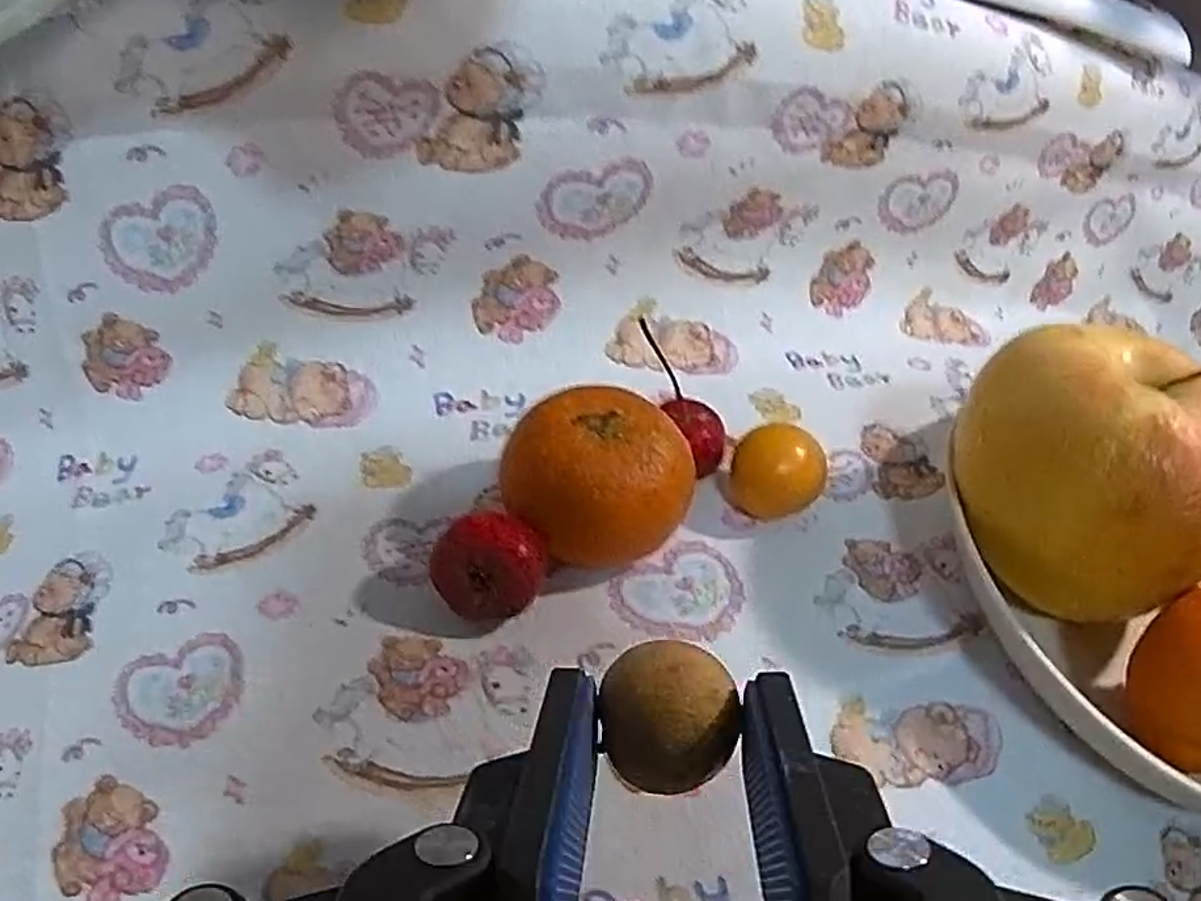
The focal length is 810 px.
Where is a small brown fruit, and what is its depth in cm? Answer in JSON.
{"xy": [670, 716], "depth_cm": 11.7}
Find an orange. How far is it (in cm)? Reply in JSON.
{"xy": [599, 471], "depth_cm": 19.4}
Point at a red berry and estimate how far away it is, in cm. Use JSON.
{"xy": [485, 564], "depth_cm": 18.5}
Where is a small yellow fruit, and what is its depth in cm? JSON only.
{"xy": [776, 471], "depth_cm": 22.3}
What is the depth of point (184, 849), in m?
0.139
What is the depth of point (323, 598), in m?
0.195
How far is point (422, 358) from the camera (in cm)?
25.9
